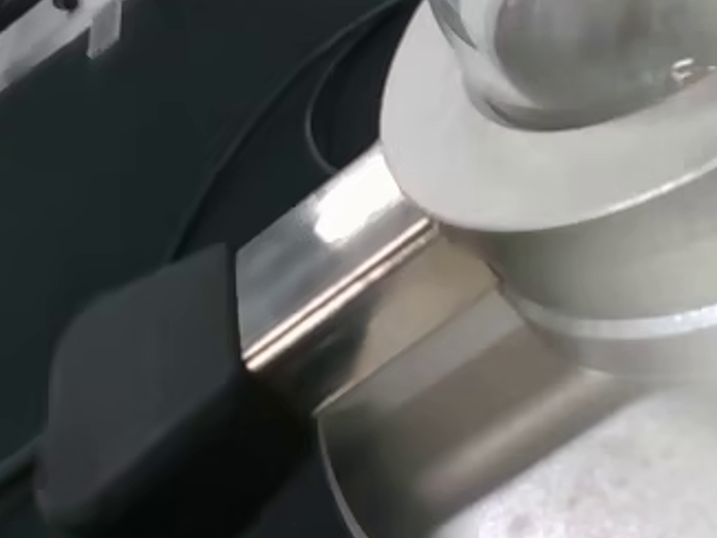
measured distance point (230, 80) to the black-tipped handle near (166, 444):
40.2 centimeters
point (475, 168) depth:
14.6 centimeters
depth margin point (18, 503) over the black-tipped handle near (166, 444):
28.2 centimeters
